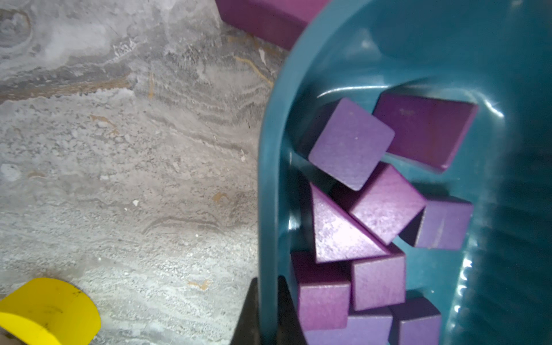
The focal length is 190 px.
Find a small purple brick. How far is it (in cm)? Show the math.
Position in the image: (323, 282)
Edges: (298, 292), (350, 286)
Apparent size = sqrt((350 - 298)^2 + (292 - 286)^2) = 52 px
True size ≈ 2.9 cm
Depth = focal length * true size / apparent size = 190 * 2.9 / 52 = 10.6 cm
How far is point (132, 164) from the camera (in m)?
0.113
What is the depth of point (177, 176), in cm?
11.6
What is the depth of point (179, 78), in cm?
10.5
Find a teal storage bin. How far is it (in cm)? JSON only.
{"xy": [470, 51], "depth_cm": 8.5}
